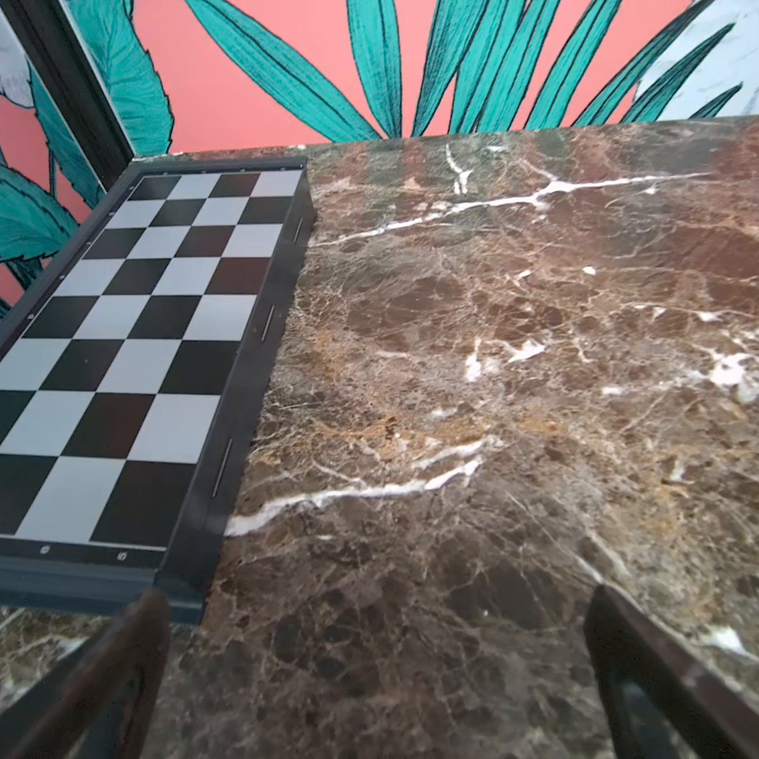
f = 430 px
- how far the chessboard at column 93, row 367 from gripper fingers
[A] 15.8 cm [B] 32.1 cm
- [A] 15.8 cm
